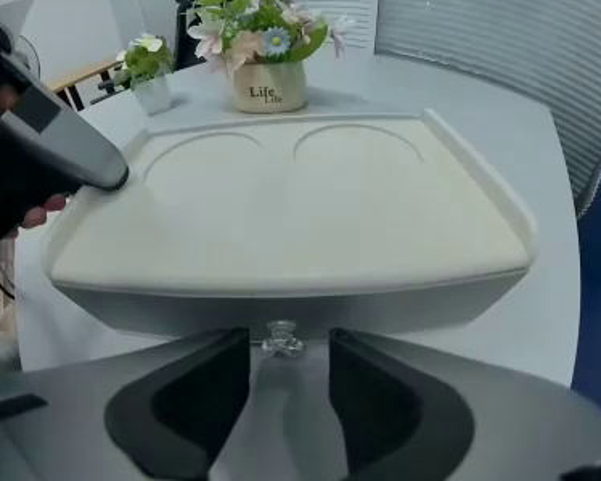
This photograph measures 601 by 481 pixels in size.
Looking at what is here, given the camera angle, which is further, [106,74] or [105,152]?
[106,74]

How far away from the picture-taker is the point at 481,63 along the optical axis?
502mm

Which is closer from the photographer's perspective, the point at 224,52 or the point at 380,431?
the point at 380,431

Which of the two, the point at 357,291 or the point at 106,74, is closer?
the point at 357,291

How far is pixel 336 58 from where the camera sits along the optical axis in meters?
0.59

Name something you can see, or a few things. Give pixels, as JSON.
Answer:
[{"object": "small clear drawer knob", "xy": [280, 337]}]

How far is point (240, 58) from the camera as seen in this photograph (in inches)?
10.50

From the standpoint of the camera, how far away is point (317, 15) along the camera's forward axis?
229mm

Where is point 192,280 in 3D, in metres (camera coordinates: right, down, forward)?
(-0.042, 0.016, 0.090)

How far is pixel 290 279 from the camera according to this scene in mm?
90

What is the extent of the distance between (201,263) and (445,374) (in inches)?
3.73

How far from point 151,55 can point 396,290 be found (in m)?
0.49

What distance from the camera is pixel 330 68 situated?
0.52 metres

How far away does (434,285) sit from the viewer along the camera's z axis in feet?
0.29

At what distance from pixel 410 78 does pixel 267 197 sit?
22.81 inches

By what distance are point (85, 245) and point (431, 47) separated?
0.91m

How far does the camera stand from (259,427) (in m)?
0.11

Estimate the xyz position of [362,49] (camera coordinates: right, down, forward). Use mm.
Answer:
(226, -660, 685)
